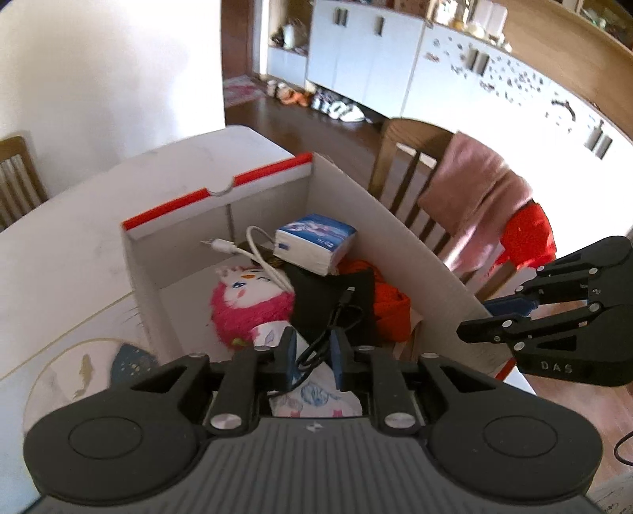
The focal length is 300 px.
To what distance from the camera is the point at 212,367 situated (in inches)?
3.33

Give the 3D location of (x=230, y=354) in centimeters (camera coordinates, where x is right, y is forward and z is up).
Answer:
(-8.0, 26.7, -8.7)

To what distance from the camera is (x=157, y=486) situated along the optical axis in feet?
0.115

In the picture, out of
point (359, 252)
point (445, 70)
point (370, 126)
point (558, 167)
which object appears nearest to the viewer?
point (359, 252)

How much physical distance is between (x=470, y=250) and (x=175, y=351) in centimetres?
59.1

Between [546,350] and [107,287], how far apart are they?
1.352 feet

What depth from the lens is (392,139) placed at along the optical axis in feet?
2.041

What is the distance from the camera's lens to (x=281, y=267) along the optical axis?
0.251 meters

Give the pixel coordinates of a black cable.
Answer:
(321, 345)

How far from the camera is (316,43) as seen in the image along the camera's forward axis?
6.277 ft

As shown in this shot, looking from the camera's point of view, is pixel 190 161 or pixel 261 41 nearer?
pixel 190 161

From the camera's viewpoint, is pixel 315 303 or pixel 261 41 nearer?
pixel 315 303

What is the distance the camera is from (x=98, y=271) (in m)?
0.302

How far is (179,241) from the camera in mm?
268

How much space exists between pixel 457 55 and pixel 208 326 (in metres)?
1.836

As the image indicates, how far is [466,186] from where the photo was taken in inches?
21.62

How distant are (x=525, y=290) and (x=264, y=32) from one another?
307.6 centimetres

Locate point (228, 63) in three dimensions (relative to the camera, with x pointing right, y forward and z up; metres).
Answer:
(-0.864, 2.384, 2.007)
